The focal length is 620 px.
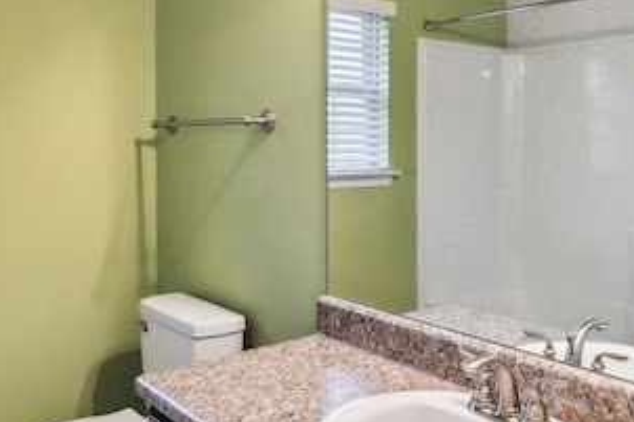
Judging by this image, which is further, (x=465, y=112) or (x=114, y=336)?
(x=114, y=336)

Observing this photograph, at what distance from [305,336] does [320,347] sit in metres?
0.20

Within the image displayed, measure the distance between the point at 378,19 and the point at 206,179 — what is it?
2.92 feet

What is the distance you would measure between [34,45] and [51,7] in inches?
6.0

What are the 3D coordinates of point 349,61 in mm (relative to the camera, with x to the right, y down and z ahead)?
(80, -393, 1634)

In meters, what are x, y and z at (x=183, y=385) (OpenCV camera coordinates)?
(-0.27, 0.35, 1.26)

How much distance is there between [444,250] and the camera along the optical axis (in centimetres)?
148

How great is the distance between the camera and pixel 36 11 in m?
2.06

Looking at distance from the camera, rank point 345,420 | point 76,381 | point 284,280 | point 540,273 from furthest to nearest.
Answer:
point 76,381 > point 284,280 > point 540,273 > point 345,420

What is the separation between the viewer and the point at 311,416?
3.74 ft

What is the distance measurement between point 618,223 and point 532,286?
22 cm

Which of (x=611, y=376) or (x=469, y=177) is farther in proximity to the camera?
(x=469, y=177)

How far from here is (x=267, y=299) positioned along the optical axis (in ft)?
6.34

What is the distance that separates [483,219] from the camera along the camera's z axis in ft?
4.63

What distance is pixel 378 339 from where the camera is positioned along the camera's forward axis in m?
1.53

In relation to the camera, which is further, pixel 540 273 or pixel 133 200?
pixel 133 200

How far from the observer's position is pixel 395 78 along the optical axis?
1547 mm

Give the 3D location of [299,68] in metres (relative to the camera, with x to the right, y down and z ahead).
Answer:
(-0.06, -0.41, 1.77)

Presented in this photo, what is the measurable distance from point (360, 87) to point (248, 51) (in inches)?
19.2

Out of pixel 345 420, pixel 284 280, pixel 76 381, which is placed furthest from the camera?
pixel 76 381

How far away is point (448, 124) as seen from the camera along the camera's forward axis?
145 centimetres

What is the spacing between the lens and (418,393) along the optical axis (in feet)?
3.99

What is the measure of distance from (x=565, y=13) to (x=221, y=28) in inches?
45.9
